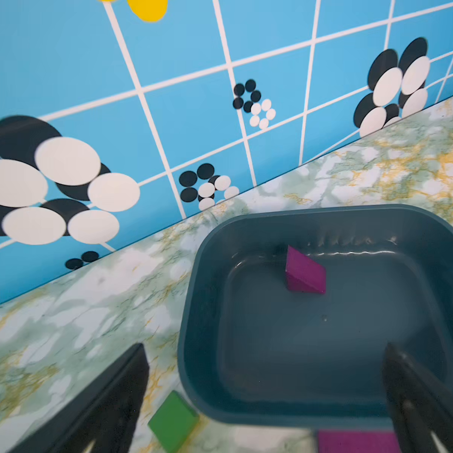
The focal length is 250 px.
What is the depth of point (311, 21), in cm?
28.9
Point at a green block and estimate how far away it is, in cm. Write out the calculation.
Position in the image: (172, 421)
Endpoints: (156, 410), (190, 435)
Apparent span = √((190 − 156)² + (435 − 410)²) = 42 px
Real span ≈ 3.5 cm
Depth = focal length × real span ÷ apparent span = 250 × 3.5 ÷ 42 = 20.8 cm
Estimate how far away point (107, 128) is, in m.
0.265
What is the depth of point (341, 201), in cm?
34.8
